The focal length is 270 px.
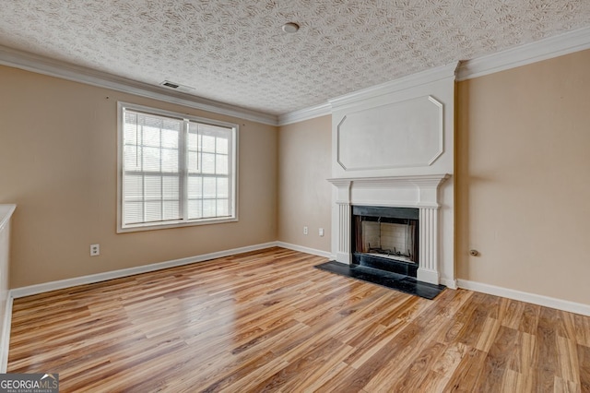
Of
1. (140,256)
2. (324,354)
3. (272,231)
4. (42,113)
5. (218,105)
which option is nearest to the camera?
(324,354)

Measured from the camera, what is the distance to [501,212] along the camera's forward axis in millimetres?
2822

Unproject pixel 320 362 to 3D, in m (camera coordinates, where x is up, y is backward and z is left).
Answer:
(-1.08, -1.76, -0.17)

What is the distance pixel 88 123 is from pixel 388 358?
3897mm

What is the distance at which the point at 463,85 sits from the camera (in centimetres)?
308

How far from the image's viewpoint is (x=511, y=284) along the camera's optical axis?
277 cm

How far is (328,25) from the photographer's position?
7.56 feet

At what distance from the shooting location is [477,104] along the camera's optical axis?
297 centimetres

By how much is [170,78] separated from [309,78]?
1.76 meters

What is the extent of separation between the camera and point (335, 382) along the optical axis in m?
1.58

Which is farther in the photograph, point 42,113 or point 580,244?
point 42,113

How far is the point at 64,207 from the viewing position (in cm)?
304

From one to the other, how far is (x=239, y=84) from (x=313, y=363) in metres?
3.27

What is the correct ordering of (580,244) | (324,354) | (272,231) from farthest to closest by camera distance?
(272,231)
(580,244)
(324,354)

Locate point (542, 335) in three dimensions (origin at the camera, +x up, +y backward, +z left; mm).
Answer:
(-1066, -2072, -1902)

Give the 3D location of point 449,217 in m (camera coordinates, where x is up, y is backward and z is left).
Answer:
(-0.24, -3.09, -1.77)

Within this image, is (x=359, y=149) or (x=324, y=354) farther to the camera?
(x=359, y=149)

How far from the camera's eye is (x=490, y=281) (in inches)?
114

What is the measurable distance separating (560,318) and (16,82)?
564 cm

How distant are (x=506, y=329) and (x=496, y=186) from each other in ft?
4.68

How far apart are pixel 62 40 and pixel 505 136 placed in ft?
14.6

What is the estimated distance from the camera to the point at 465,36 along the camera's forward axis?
2.46 metres
